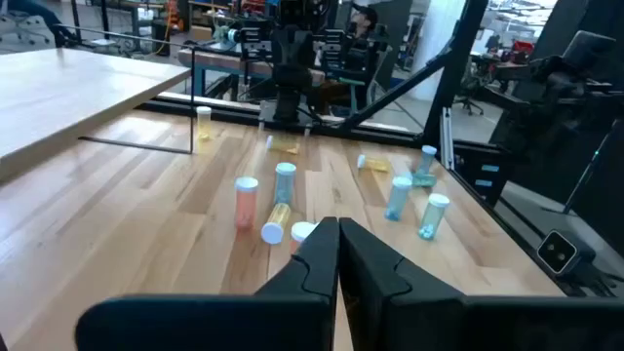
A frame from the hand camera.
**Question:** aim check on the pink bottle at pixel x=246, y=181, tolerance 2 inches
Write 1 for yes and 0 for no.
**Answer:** 0

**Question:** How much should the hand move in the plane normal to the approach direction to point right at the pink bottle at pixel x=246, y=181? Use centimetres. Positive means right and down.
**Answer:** (-9.1, 7.5)

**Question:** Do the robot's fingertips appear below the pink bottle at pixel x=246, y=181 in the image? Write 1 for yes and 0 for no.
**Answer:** 1

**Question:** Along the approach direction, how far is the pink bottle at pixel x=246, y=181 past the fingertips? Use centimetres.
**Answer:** 25.0

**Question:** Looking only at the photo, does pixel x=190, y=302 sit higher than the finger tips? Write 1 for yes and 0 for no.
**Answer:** 0

